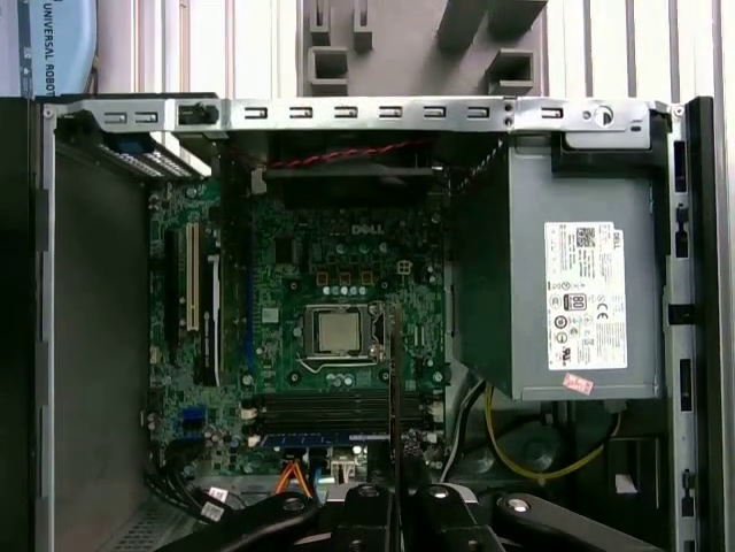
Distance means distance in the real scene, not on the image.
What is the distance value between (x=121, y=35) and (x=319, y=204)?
0.252 metres

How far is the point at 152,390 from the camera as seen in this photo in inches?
14.41

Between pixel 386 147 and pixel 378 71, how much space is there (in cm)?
19.4

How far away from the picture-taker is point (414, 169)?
0.237 meters

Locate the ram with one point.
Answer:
(394, 380)

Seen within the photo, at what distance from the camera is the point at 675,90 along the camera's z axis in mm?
399

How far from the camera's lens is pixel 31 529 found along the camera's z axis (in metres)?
0.221

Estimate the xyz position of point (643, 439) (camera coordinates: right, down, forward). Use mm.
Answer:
(147, 84, 239)

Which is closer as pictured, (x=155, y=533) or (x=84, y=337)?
(x=84, y=337)

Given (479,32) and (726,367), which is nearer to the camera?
(726,367)

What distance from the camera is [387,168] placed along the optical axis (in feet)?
0.775

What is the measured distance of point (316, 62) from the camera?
1.173 ft

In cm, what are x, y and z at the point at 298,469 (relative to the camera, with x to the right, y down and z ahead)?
(-5.1, 14.2, 34.3)

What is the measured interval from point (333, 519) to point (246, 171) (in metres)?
0.292

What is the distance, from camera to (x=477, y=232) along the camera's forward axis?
0.306 m

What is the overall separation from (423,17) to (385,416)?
0.341 meters

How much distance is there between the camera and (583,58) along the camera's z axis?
0.399 m

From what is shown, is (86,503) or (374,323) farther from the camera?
(374,323)
